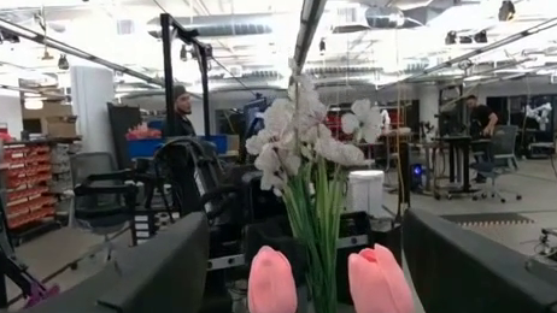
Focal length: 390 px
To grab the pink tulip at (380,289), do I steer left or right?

Right.

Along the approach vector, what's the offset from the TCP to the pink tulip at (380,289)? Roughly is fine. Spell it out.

Eight centimetres.

